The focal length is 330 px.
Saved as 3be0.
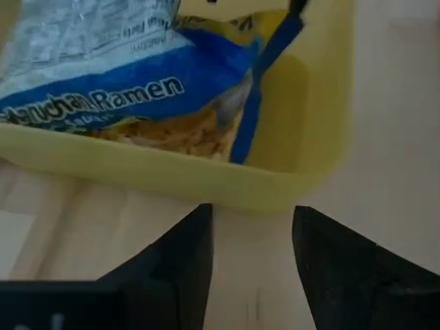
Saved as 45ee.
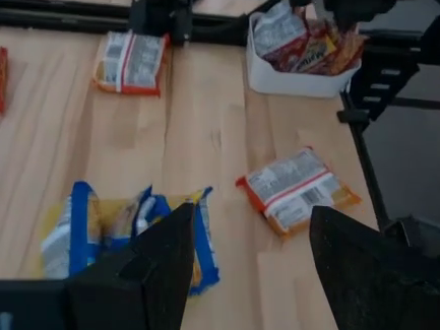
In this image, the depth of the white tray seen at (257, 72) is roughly 58.8 centimeters.
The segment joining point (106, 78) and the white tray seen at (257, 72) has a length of 26.3 centimeters.
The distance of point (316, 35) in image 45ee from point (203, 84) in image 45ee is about 21.6 centimeters.
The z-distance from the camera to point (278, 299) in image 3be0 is 14.8 centimeters.
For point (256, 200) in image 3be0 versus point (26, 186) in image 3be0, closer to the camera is point (256, 200) in image 3be0.
